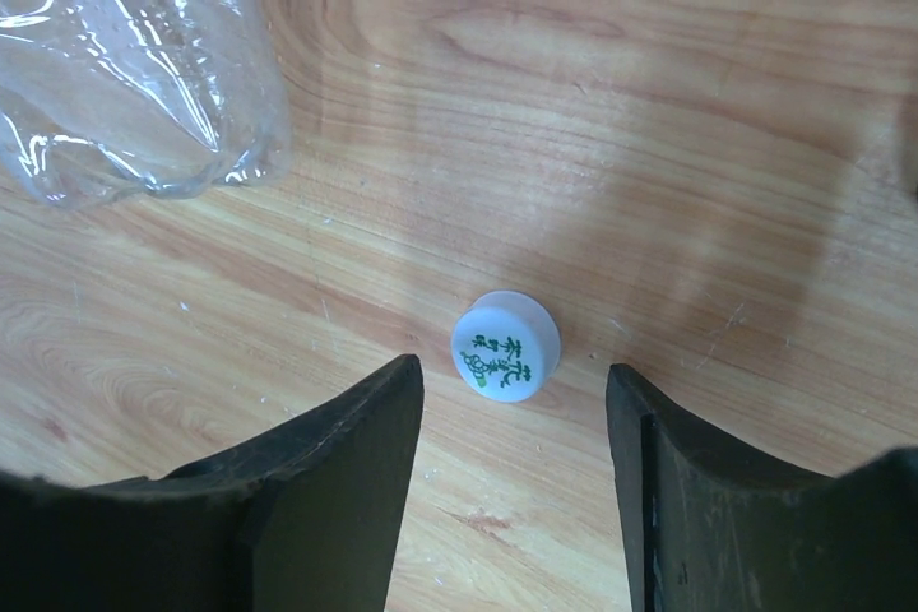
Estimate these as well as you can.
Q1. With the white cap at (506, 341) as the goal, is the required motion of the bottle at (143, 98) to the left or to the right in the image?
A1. right

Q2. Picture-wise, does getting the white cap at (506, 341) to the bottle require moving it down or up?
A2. up

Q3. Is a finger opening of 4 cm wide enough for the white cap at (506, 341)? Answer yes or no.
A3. yes

